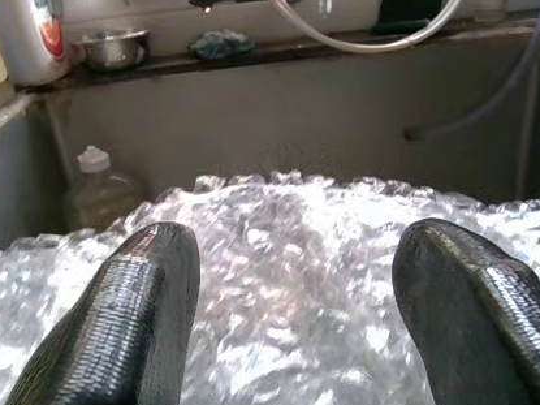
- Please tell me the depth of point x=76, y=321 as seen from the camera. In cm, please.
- Approx. 6.5 centimeters.
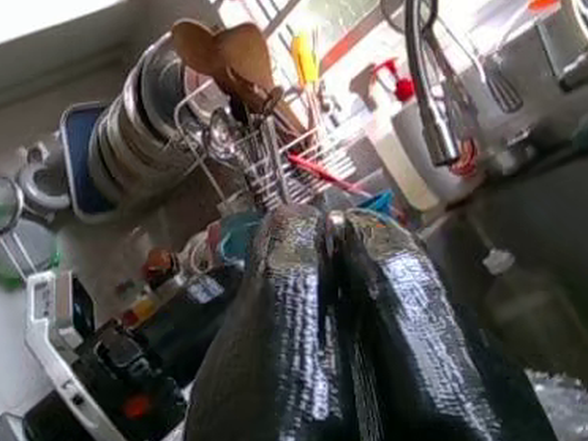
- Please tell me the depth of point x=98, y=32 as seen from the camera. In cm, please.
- Approx. 115.5 centimeters.
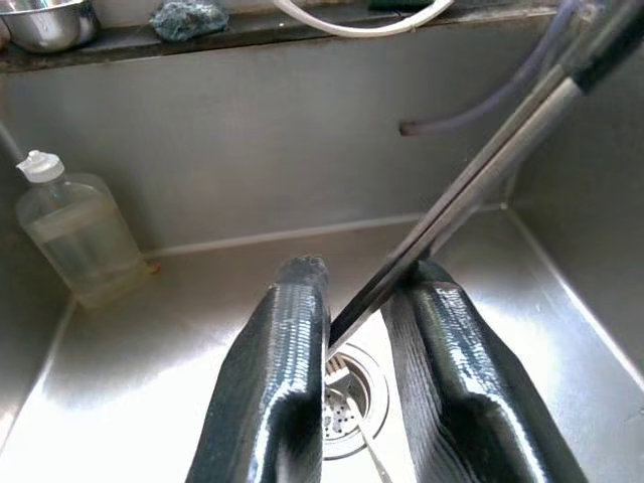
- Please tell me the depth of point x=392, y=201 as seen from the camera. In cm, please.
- Approx. 47.5 centimeters.
